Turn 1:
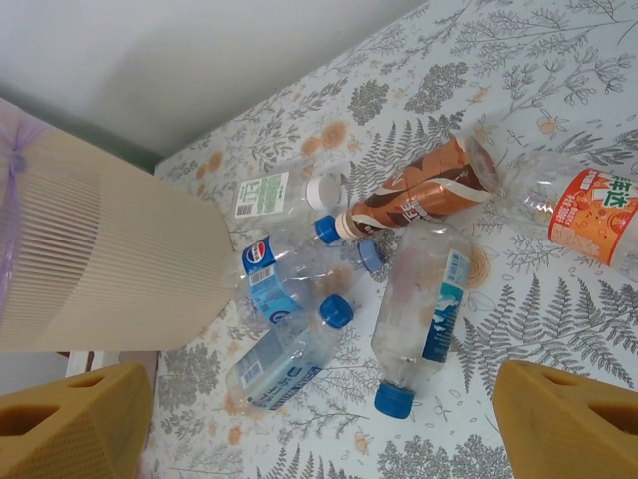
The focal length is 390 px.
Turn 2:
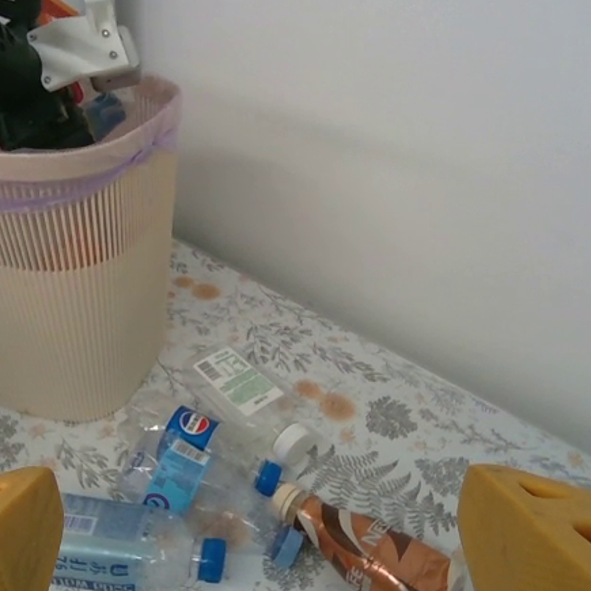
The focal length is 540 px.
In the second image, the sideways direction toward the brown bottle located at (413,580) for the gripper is right.
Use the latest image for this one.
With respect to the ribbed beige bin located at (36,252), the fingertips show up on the right side of the frame.
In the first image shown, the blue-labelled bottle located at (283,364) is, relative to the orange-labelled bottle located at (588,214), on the left.
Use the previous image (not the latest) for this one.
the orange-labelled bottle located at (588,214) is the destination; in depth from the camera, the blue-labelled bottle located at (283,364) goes closer
